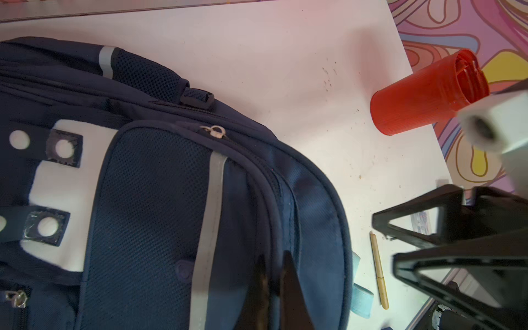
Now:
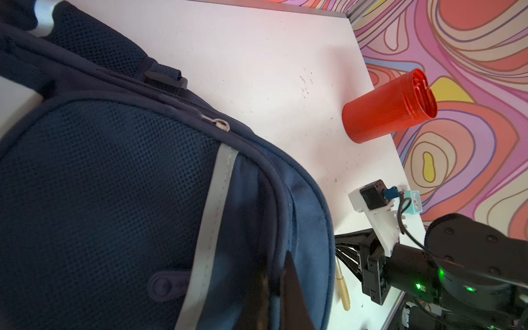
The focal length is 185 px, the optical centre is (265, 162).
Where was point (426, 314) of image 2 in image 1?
[461, 319]
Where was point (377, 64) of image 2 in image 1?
[418, 41]
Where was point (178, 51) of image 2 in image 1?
[199, 58]
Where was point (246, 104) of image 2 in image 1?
[264, 104]
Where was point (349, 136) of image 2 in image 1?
[377, 128]
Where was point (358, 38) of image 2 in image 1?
[394, 12]
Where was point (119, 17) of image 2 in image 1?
[146, 34]
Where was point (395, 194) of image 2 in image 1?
moved
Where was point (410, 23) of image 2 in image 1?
out of view
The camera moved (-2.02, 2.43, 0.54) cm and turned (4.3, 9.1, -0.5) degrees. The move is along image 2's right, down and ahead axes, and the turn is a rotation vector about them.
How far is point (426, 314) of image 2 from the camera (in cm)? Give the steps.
Same point in image 1: (461, 319)
Lens distortion: small, but non-square pixels can throw off triangulation
Depth ≈ 40.1 cm
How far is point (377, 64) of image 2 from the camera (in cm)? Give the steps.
Same point in image 1: (418, 41)
Lens distortion: small, but non-square pixels can throw off triangulation
Depth ≈ 61.3 cm
